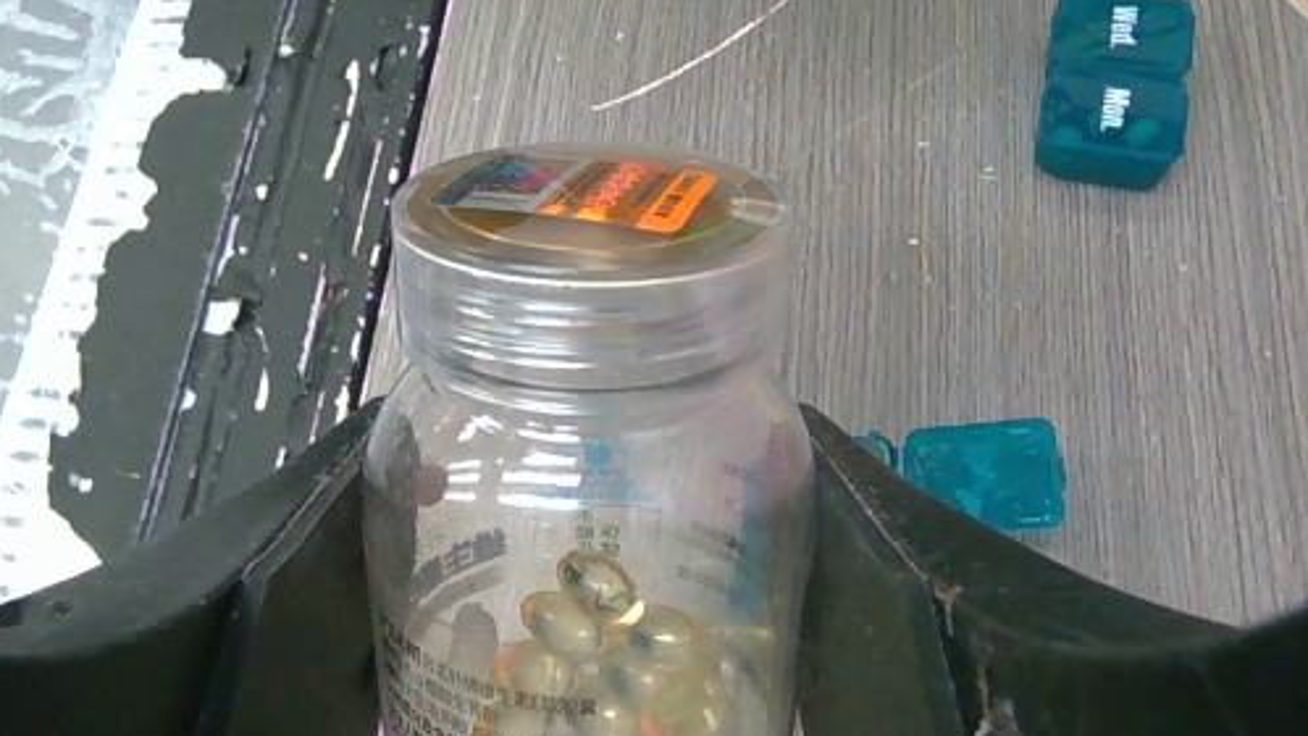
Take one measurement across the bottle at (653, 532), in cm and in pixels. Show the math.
Physical span ≈ 4.7 cm
Opposite edges: (366, 532), (812, 532)
Span in pixels = 812 − 366 = 446 px
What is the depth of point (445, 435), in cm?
10.0
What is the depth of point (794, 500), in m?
0.11
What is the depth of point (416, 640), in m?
0.10
